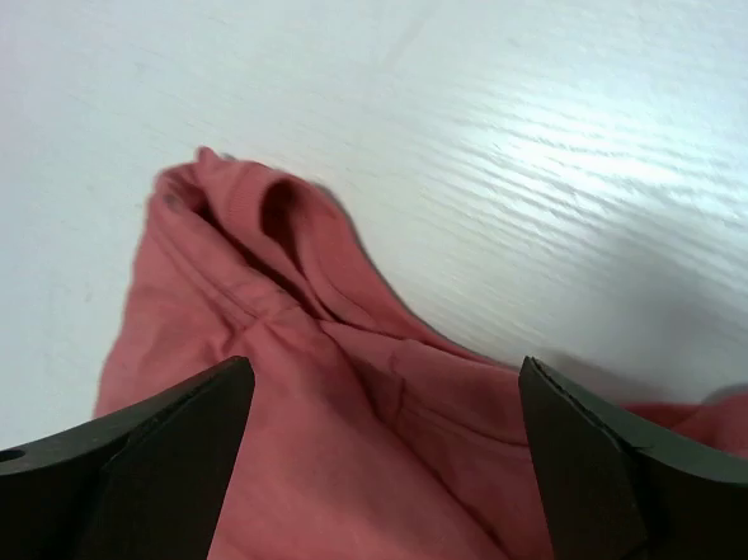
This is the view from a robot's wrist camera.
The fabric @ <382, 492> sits 6 cm from the gripper's fingertips.
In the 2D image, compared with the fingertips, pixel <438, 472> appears lower.
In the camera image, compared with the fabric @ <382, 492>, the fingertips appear higher.
